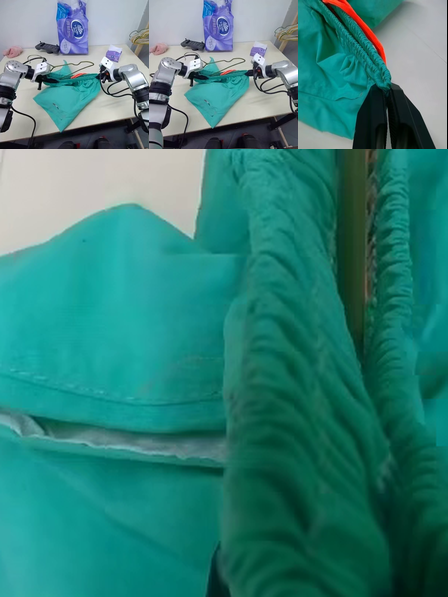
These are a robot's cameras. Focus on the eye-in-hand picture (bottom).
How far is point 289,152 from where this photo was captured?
0.299 feet

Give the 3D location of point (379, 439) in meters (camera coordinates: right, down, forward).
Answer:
(0.019, 0.008, 0.068)

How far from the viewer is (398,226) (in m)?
0.090

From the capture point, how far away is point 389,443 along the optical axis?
0.069m

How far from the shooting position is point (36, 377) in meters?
0.118

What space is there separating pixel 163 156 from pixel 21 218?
2.66 inches

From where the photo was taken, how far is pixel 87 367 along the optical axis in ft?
0.390

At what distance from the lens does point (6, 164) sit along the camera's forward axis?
27.4 centimetres

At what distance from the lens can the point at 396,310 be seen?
3.28 inches

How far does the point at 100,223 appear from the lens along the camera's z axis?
135 millimetres

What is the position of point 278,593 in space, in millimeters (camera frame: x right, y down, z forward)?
(6, 22, 58)

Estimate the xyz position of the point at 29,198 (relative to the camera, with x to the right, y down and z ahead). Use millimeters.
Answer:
(-83, -76, 261)

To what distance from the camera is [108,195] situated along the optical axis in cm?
24.7
